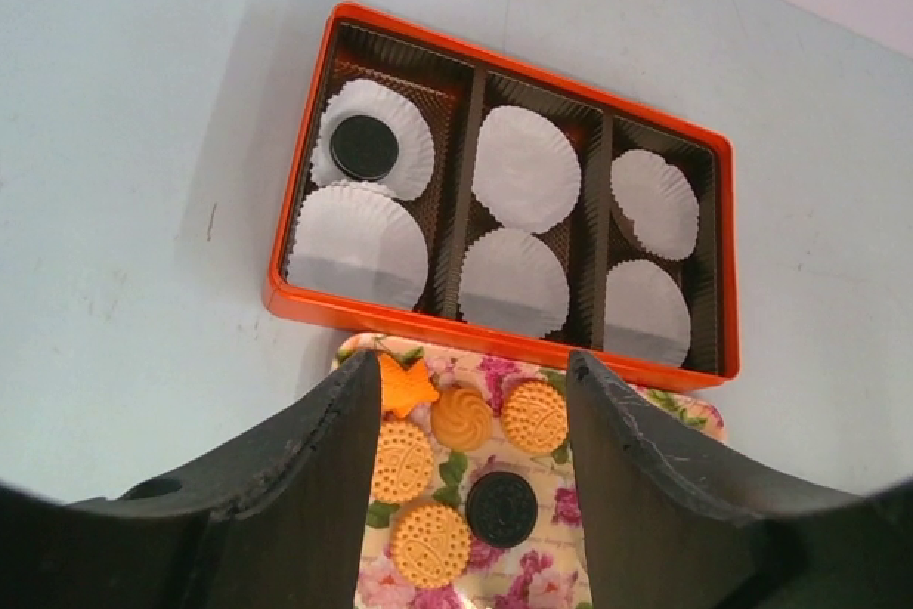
- How wide does the orange cookie near (x=430, y=544) measure (meters)?
= 0.047
- More than 0.09 metres wide: is that true of the black cookie near (x=500, y=500)? Write 1 for yes and 0 for no.
= 0
- Tell me the distance from the viewpoint to the paper cup near (x=525, y=184). [meters]
= 0.468
- which is deeper the orange box near (x=455, y=79) or the black cookie near (x=500, y=500)
= orange box
